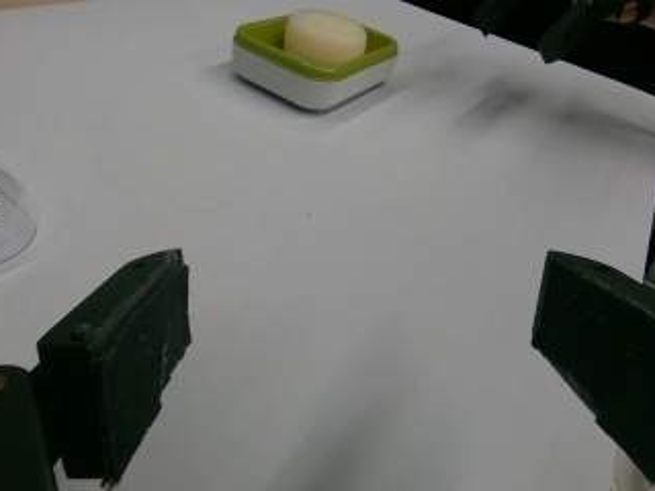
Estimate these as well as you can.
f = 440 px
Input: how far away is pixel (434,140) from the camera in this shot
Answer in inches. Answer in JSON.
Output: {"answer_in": 13.3}
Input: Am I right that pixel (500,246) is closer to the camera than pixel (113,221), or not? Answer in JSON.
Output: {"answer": false}
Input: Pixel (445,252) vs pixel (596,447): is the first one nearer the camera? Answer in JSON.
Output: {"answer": false}
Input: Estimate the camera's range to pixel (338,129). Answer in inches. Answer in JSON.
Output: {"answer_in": 12.6}
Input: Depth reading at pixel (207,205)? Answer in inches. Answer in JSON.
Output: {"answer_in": 9.1}
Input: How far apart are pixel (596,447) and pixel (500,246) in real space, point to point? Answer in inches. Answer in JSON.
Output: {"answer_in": 4.5}
